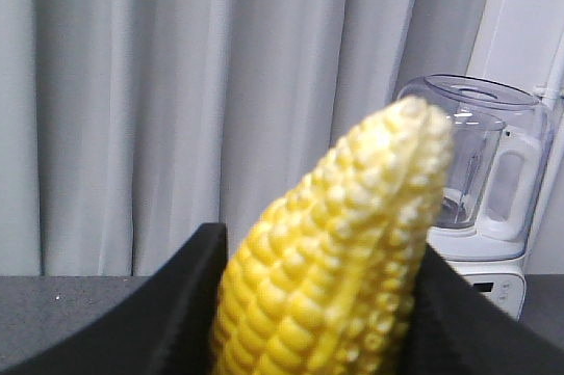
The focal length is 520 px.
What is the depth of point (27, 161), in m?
0.713
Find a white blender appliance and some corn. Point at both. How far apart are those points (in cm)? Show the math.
White blender appliance: pixel (503, 128), depth: about 69.9 cm
Corn: pixel (315, 291), depth: about 8.5 cm
Difference in the image plane: about 26.3 cm
Depth difference = 69.9 - 8.5 = 61.4 cm
Straight-line distance = sqrt(difference in the image plane^2 + depth difference^2) = sqrt(26.3^2 + 61.4^2) = 66.8 cm
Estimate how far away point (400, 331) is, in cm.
9.8
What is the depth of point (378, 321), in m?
0.092
